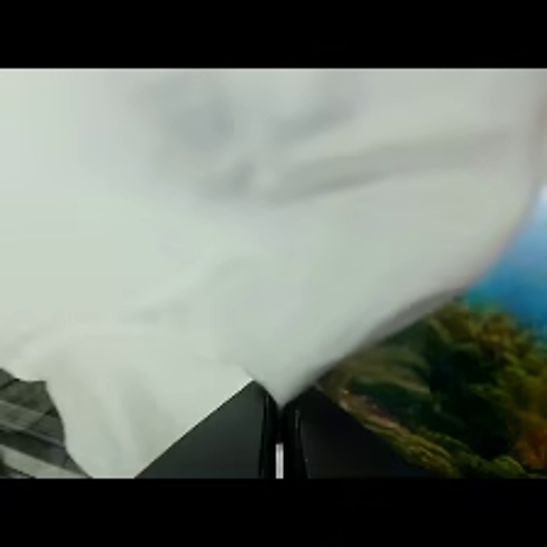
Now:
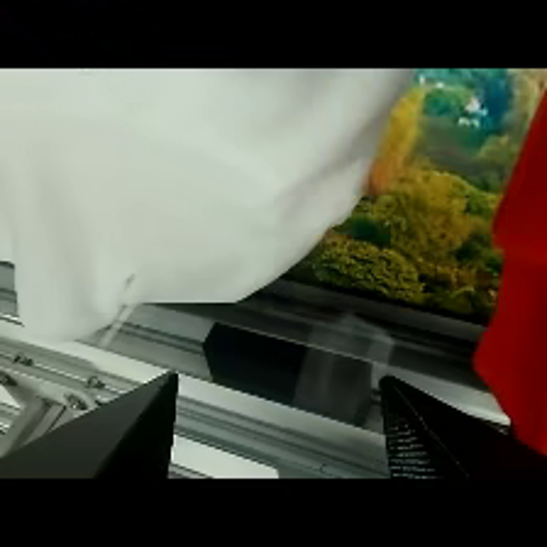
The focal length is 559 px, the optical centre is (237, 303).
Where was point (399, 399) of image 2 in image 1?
on the gripper
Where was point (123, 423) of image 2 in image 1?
on the gripper
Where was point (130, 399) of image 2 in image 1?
on the gripper
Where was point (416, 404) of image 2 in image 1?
on the gripper
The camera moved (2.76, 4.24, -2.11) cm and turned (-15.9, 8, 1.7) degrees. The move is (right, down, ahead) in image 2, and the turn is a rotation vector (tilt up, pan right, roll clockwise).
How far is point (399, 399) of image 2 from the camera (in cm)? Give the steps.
Same point in image 1: it moves with the camera, so can't triangulate
Estimated depth ≈ 15.2 cm
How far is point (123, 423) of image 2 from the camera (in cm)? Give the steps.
Same point in image 1: it moves with the camera, so can't triangulate
Estimated depth ≈ 12.7 cm
